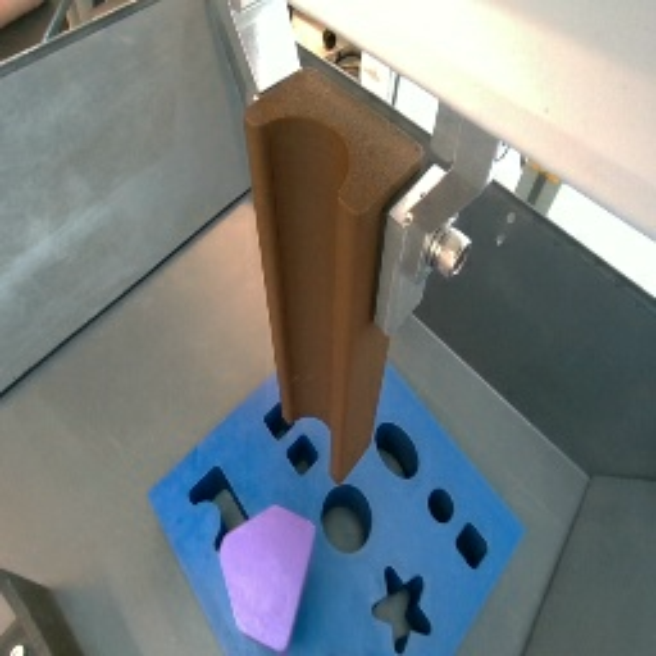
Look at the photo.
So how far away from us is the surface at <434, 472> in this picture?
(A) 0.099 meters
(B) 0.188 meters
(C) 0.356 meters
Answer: C
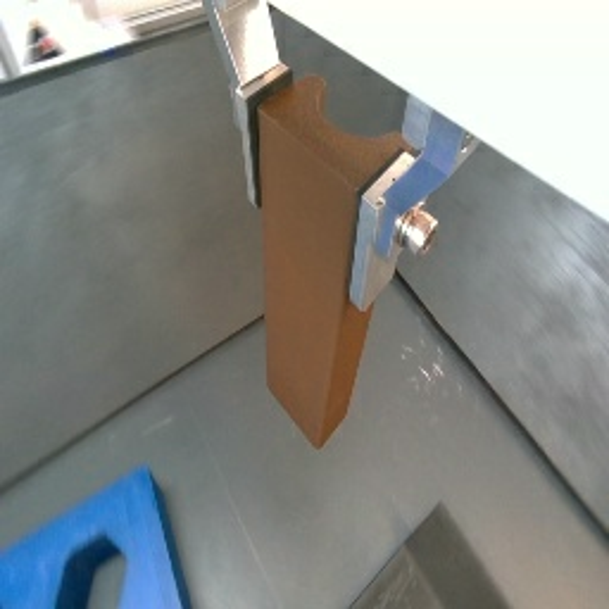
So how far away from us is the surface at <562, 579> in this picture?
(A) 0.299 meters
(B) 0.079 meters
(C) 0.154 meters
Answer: A
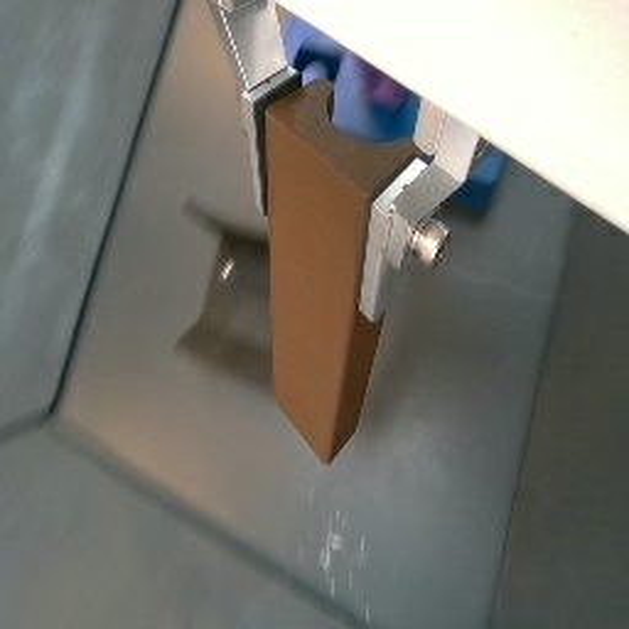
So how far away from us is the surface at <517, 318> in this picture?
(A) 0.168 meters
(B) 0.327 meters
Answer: B
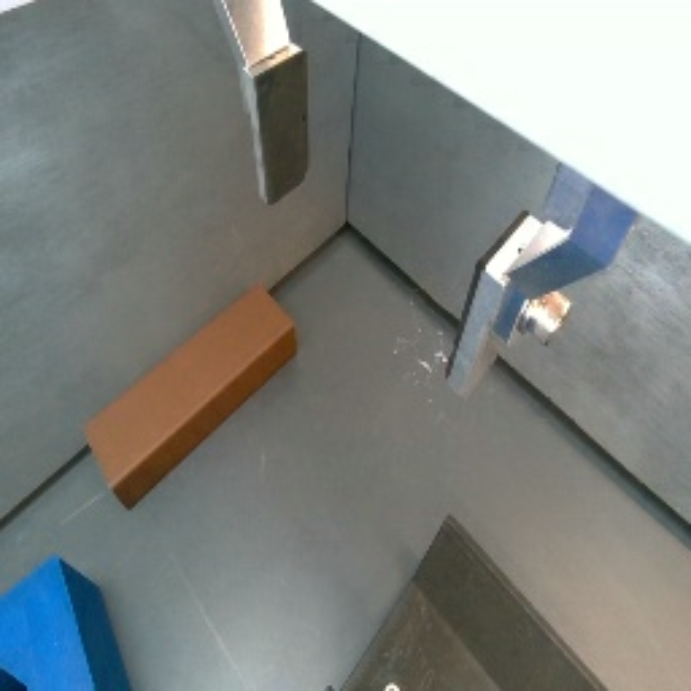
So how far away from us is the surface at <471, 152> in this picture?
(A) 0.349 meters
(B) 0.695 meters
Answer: A
